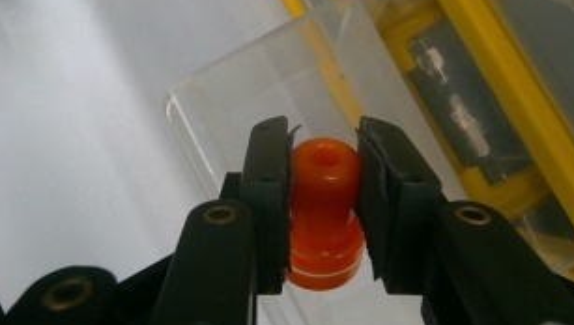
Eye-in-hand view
camera depth of point (449,77)	0.22 m.
yellow organizer position in the image	(494,77)
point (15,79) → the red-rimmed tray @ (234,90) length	Red-rimmed tray not visible.
range to point (101,10)	0.34 m.
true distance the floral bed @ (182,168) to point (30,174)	Not visible.
